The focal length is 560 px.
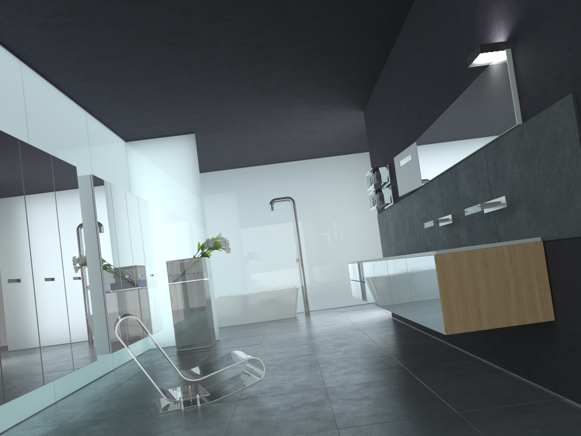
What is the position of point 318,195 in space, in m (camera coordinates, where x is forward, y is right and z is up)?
(14.10, 0.69, 0.57)

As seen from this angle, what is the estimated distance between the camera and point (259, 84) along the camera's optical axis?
8.16 meters

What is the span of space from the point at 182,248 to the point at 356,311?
4.26m

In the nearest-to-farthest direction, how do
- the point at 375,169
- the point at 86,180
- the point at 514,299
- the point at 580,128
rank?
1. the point at 580,128
2. the point at 514,299
3. the point at 86,180
4. the point at 375,169

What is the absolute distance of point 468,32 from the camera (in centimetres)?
465

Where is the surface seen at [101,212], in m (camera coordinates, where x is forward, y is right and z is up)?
(7.15, -2.39, 0.06)

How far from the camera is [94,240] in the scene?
22.8 ft

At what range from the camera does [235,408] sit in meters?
4.65

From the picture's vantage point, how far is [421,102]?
635 centimetres

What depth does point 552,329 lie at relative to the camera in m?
3.75

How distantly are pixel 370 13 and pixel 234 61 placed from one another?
1.85m

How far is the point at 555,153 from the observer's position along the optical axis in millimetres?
3390

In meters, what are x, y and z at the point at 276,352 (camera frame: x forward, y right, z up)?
(7.57, -0.19, -1.82)

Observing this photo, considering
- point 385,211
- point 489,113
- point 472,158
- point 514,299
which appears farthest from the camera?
point 385,211

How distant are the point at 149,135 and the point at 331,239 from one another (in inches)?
221

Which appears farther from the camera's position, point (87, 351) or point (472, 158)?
point (87, 351)

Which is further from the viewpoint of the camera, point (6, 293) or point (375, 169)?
point (375, 169)

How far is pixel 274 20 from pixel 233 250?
8427 mm

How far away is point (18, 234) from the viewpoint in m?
4.86

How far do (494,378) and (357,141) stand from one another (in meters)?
8.96

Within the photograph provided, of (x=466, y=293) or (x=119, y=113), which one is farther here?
(x=119, y=113)

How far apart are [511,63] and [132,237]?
6.16 meters

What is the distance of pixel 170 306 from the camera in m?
10.1
